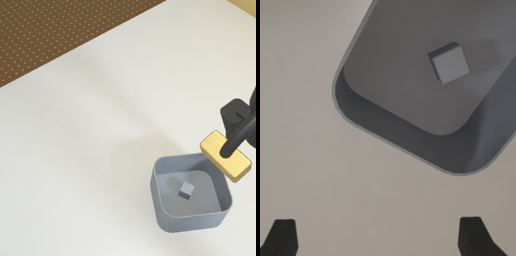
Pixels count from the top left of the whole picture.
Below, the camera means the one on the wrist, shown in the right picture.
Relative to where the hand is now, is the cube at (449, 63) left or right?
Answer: Right.
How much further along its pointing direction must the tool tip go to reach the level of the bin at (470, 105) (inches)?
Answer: 5.1 in from the fingertips.
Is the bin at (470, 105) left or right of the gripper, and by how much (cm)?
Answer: Around 7.6 cm right.
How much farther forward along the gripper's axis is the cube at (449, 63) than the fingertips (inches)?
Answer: I'd say 4.2 in.
